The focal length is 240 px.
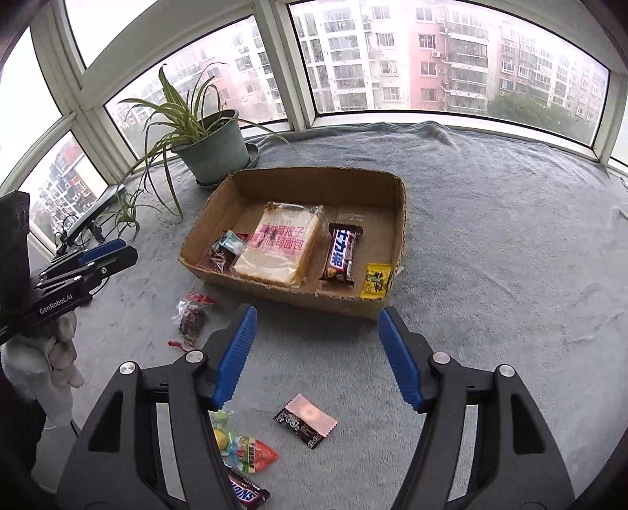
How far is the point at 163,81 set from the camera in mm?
326

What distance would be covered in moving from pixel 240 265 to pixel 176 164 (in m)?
0.524

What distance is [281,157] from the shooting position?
46.8 centimetres

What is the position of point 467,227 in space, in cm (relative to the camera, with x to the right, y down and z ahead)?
(20.7, -2.8, 28.0)

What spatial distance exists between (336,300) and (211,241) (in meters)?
0.214

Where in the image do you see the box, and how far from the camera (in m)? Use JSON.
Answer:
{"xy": [298, 296], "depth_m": 0.221}

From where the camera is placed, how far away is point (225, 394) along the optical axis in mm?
66

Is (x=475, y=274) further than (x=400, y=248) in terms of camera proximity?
Yes

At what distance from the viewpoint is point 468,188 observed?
0.318 metres

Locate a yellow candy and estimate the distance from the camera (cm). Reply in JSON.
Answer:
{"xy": [377, 281], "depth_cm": 25.3}

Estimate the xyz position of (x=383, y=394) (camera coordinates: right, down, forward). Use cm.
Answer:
(6.6, 14.0, 19.5)

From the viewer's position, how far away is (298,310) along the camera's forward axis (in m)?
0.268

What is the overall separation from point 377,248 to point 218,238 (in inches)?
8.83

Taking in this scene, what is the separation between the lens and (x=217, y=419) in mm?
202

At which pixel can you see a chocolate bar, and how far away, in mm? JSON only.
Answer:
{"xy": [342, 253], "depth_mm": 265}

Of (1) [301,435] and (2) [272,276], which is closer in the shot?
(1) [301,435]

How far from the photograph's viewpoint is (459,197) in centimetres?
31.2

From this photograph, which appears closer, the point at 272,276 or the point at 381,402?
the point at 381,402

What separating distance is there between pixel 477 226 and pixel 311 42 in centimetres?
46.3

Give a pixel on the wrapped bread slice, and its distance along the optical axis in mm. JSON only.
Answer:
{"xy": [281, 247], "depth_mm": 273}

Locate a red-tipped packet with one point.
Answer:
[251,455]

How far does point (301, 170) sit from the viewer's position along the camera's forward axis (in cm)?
31.9
